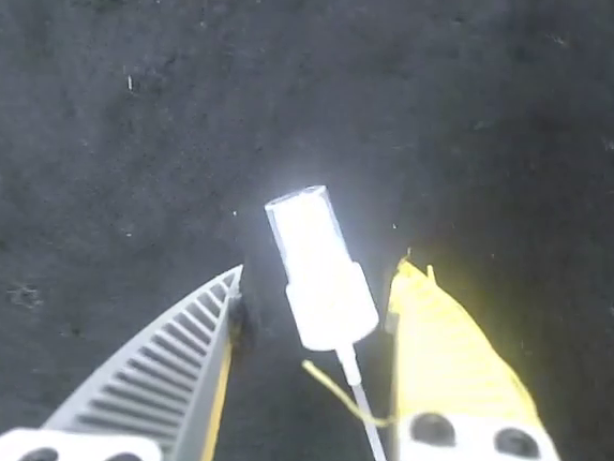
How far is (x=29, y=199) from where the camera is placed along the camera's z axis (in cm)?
13.9

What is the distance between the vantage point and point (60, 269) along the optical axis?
0.472ft

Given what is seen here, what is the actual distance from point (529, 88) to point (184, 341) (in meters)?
0.115

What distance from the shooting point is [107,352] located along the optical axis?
0.152 metres

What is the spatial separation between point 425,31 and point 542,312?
94mm

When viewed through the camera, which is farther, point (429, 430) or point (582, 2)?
point (582, 2)

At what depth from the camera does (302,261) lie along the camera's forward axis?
0.377 feet

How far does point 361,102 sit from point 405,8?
2.7cm

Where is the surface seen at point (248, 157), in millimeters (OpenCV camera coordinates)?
(-17, -21, 139)

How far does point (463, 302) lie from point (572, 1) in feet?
0.300

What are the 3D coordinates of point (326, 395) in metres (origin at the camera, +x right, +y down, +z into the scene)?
(0.006, 0.053, 0.160)

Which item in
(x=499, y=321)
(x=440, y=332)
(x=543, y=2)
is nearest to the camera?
(x=440, y=332)

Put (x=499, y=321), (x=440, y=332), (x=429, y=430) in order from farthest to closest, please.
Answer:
1. (x=499, y=321)
2. (x=440, y=332)
3. (x=429, y=430)

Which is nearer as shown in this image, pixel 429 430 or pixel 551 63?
pixel 429 430

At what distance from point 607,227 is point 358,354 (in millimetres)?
85

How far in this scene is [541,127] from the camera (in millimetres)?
141

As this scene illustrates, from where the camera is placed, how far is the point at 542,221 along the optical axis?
14.9 centimetres

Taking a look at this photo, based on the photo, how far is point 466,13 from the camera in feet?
0.434

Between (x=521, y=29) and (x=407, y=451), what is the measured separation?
0.116 meters

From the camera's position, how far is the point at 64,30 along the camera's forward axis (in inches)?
5.05

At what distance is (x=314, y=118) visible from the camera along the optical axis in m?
0.137

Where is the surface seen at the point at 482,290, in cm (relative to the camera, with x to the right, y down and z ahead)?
(5.5, 1.8, 15.4)
